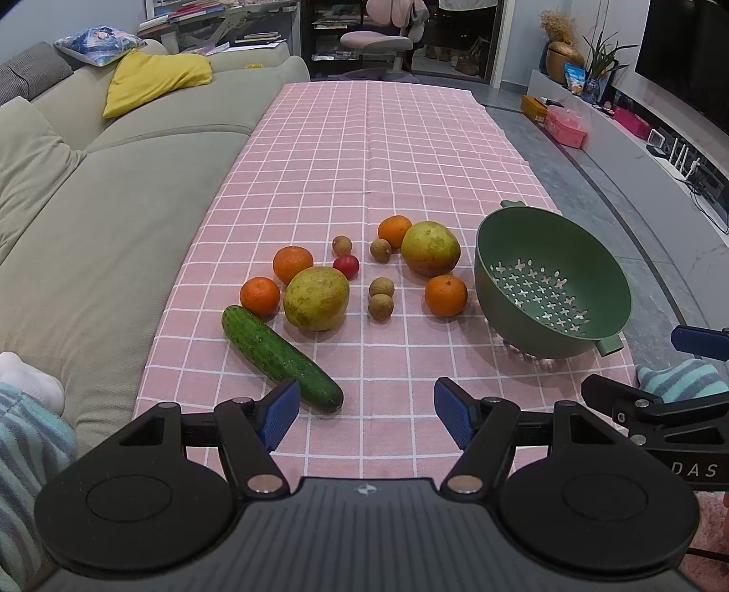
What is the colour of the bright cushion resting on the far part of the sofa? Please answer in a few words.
Bright yellow
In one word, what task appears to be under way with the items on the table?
Sorting
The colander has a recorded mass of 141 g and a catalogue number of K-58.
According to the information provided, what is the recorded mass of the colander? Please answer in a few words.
141 g
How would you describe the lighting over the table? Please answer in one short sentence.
The table is evenly lit with soft, fairly bright light.
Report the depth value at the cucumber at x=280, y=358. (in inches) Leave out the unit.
11.4
